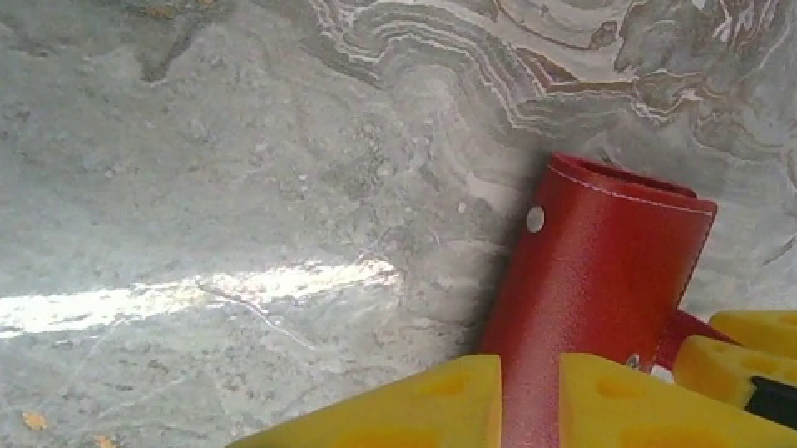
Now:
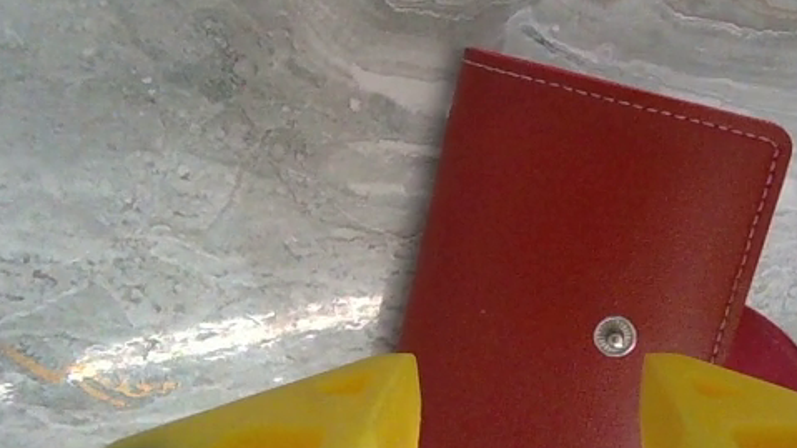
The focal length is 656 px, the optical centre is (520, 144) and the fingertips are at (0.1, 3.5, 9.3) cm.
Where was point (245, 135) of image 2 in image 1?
[369, 232]
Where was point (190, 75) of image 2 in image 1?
[340, 174]
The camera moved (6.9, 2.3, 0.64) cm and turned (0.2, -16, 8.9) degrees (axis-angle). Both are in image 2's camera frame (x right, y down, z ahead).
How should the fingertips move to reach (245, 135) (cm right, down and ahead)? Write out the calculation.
Same point in image 1: (369, 232)
Lens distortion: small
With the camera's turn undone = (369, 232) rotated by (-0.2, 16, -8.9) degrees = (569, 240)
Shift in x = 569 − 245 = 324 px
Pixels from centre = 569 − 520 = 49 px
Depth = (focal length × move right − pixels from centre × move ahead) / shift = (656 × 6.9 − 49 × 0.64) / 324 = (4526.4 − 31.36) / 324 = 4495.04 / 324 = 13.9 cm
Right of the camera = (x − centre x) × depth / focal length = (245 − 520) × 13.9 / 656 = -5.8 cm
Down from the camera = (y − centre y) × depth / focal length = (135 − 144) × 13.9 / 656 = -0.2 cm
Offset = (right, down, depth) − fingertips = (-5.8, -0.2, 13.9) − (0.1, 3.5, 9.3) = (-5.9, -3.7, 4.6) cm
Would the fingertips close on that exact spot? no
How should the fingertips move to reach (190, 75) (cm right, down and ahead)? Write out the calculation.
Same point in image 1: (340, 174)
Lens distortion: small
With the camera's turn undone = (340, 174) rotated by (-0.2, 16, -8.9) degrees = (533, 188)
Shift in x = 533 − 190 = 343 px
Pixels from centre = 533 − 520 = 13 px
Depth = (focal length × move right − pixels from centre × move ahead) / shift = (656 × 6.9 − 13 × 0.64) / 343 = (4526.4 − 8.32) / 343 = 4518.08 / 343 = 13.2 cm
Right of the camera = (x − centre x) × depth / focal length = (190 − 520) × 13.2 / 656 = -6.6 cm
Down from the camera = (y − centre y) × depth / focal length = (75 − 144) × 13.2 / 656 = -1.4 cm
Offset = (right, down, depth) − fingertips = (-6.6, -1.4, 13.2) − (0.1, 3.5, 9.3) = (-6.7, -4.9, 3.9) cm
Would the fingertips close on that exact spot? no
